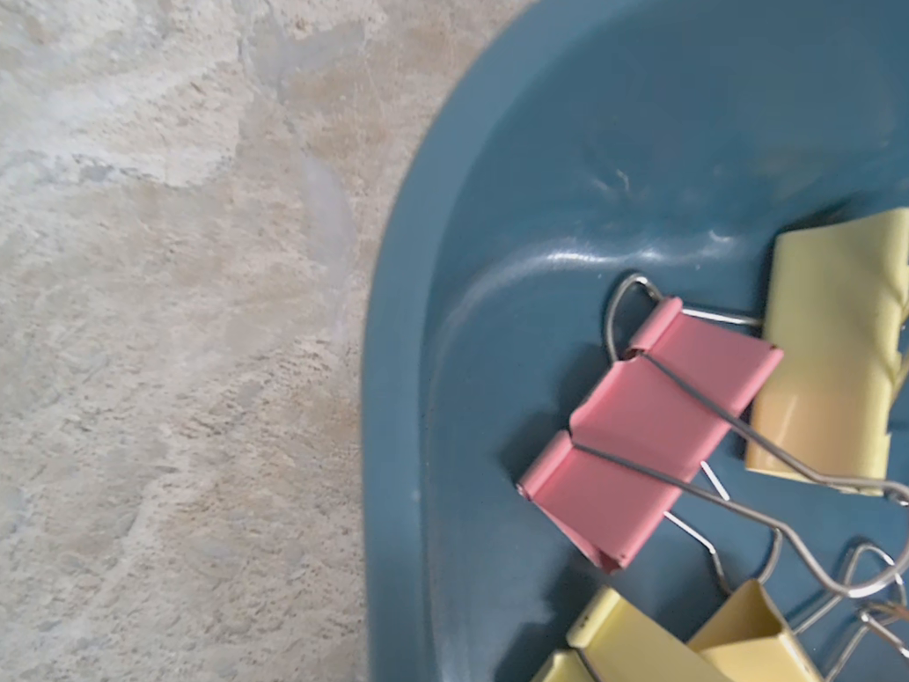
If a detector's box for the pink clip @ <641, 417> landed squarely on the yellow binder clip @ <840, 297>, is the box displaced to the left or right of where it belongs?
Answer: right
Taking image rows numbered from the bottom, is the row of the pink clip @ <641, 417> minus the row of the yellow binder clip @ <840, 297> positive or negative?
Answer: negative
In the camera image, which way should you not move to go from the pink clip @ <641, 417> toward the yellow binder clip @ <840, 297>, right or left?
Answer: left
